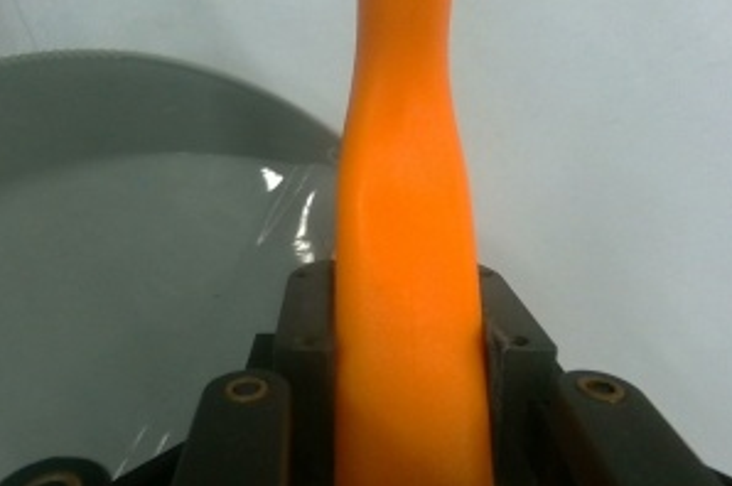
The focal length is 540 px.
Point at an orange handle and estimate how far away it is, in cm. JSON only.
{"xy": [413, 455], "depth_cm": 7.5}
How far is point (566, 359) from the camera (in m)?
0.159
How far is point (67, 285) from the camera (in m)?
0.179
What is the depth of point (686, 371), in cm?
15.6
